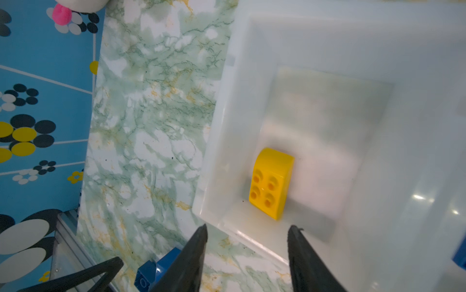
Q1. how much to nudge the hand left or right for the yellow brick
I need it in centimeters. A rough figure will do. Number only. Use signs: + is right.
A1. +3

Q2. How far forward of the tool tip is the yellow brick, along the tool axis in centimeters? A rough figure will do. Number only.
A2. 6

